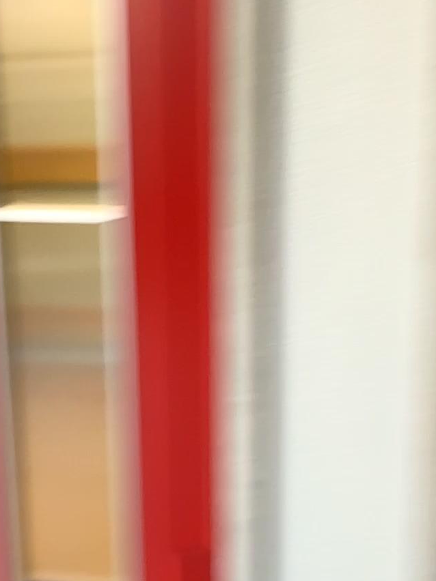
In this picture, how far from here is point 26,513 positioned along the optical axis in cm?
324

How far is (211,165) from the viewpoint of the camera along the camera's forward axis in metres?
2.08

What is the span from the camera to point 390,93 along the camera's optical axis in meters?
1.77

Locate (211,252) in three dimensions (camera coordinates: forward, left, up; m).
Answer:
(2.13, 0.01, 0.07)

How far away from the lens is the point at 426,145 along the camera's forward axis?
1780 mm

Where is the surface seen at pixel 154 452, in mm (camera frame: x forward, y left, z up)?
(2232, 129, -328)

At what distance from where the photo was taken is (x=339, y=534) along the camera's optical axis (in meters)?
2.00

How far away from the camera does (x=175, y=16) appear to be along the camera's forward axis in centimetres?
200

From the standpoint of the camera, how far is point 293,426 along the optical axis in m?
1.94

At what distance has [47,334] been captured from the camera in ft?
13.9

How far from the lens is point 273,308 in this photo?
6.11 feet

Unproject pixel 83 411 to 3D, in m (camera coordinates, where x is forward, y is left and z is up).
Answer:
(3.77, 0.47, -0.42)
